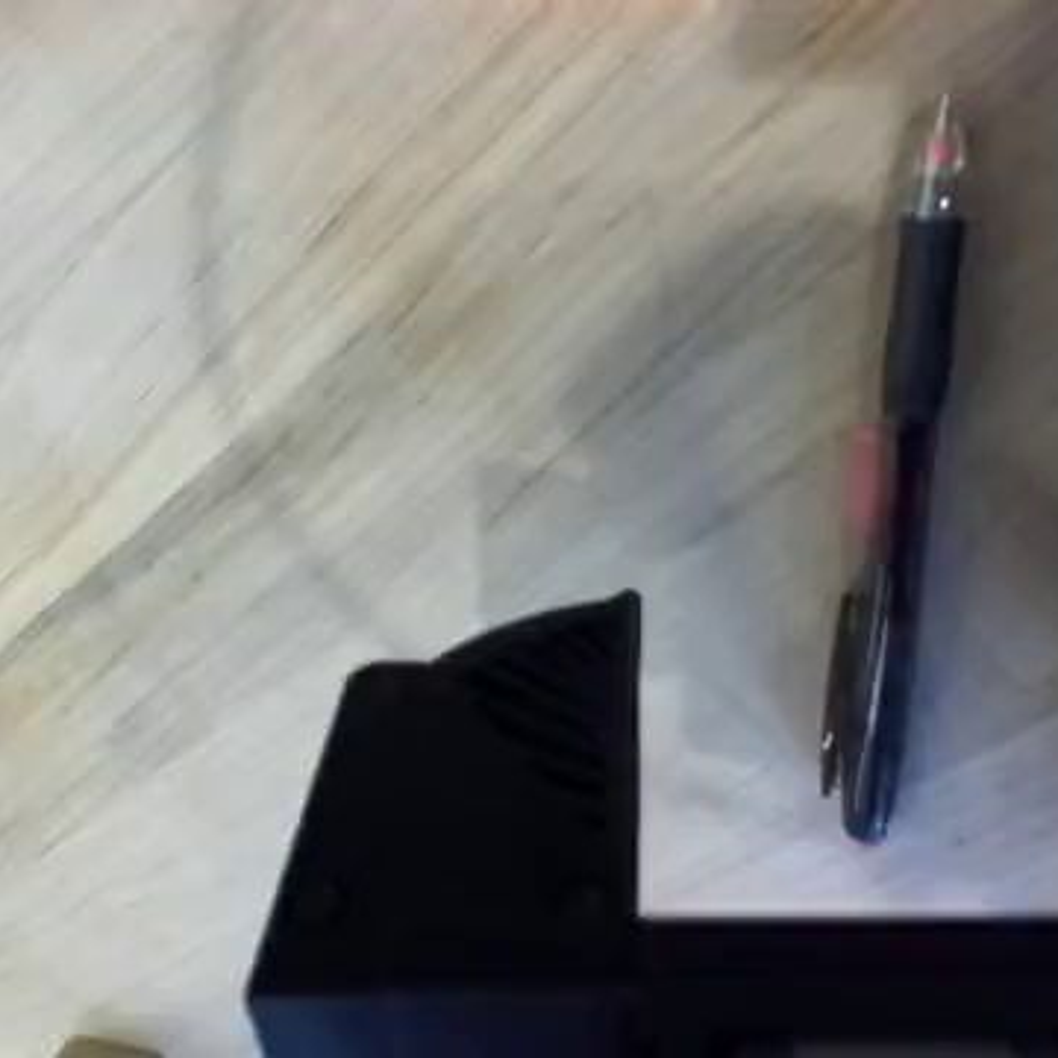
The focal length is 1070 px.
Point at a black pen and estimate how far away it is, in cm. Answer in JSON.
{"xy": [877, 621], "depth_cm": 20.6}
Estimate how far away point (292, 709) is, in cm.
24.9
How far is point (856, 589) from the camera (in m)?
0.210
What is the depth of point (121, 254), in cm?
21.2
